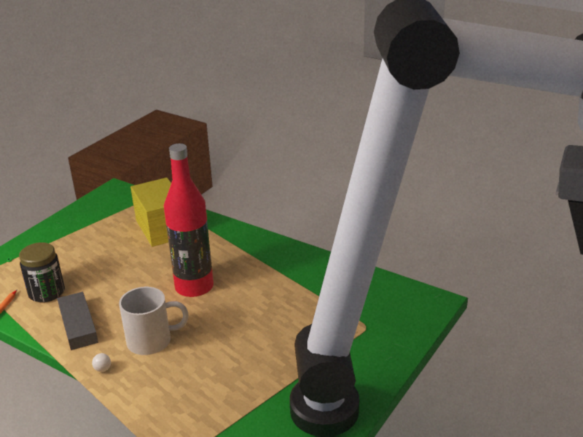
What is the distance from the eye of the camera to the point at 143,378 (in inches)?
51.32

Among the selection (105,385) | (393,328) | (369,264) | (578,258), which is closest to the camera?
(369,264)

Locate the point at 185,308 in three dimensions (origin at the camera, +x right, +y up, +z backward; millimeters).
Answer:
(-185, -157, -1357)

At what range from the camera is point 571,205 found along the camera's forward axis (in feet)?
3.403

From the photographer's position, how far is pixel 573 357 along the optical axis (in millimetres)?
2364

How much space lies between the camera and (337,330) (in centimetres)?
110.1

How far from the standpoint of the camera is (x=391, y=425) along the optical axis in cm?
215.3

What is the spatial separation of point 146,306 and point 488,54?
0.778 m

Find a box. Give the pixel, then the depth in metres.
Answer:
(151, 209), 1.595 metres

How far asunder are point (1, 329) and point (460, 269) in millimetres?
1751

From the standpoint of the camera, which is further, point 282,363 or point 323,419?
point 282,363

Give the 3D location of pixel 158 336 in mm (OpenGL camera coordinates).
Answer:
(-230, -203, -1342)

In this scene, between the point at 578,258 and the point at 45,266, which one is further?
the point at 578,258

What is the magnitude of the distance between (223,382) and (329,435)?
0.695 feet

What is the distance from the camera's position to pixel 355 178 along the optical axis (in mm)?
997

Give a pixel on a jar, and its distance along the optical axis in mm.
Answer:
(41, 272), 1444 mm

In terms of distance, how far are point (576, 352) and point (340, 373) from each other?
4.925 feet

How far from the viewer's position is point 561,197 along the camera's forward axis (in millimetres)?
1026

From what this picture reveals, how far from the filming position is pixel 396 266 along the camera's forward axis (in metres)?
2.788

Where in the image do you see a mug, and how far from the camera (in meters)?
(149, 325), 1.321 meters

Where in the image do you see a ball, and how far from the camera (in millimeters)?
(101, 362), 1302 millimeters
